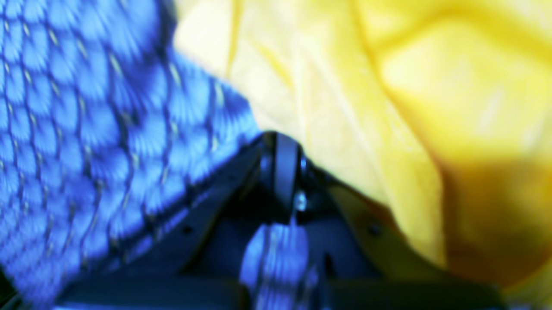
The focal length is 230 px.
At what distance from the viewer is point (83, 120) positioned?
0.420 ft

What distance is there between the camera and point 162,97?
11.3cm

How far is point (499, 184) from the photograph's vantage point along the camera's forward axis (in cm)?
8.9

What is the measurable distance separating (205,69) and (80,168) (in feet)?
0.352

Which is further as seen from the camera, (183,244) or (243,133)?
(243,133)

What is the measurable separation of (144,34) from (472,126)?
0.139 meters

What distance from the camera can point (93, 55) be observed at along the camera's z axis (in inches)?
4.42

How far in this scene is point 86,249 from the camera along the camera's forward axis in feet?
0.551

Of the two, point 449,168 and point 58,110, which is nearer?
point 449,168

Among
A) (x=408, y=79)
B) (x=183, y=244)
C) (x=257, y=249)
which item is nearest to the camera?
(x=183, y=244)

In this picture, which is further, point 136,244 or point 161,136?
point 136,244

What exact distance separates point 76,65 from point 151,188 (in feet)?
0.238

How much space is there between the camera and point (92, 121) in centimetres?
12.7

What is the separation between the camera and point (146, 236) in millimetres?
148

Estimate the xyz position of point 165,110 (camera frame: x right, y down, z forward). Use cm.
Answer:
(-5.6, -2.3, 11.5)

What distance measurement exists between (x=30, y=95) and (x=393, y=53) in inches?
7.37

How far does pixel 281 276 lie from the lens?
13.7cm

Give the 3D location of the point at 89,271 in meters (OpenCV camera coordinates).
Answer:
(-0.144, 0.086, 0.174)

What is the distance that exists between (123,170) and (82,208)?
0.170 feet

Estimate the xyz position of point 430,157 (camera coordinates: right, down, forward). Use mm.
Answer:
(57, 0, 88)

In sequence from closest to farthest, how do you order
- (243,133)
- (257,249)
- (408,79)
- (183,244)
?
(183,244) → (408,79) → (243,133) → (257,249)

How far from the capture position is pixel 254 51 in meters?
0.092
